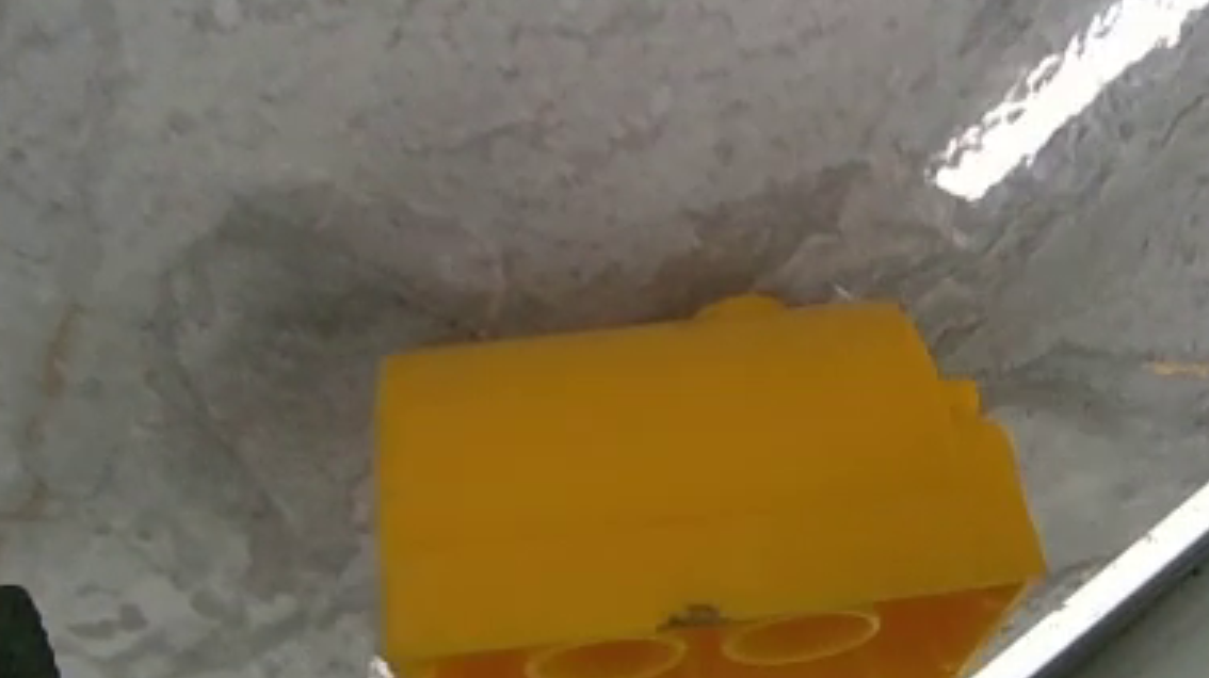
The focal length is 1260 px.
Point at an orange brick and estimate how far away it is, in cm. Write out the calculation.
Position in the image: (698, 522)
Edges: (378, 559), (1018, 472)
Apparent size = sqrt((1018 - 378)**2 + (559 - 472)**2) = 646 px
Physical size ~ 4.8 cm
Depth = focal length * physical size / apparent size = 1260 * 4.8 / 646 = 9.4 cm
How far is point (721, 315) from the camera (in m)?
0.119
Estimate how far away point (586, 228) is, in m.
0.119
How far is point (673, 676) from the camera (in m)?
0.108
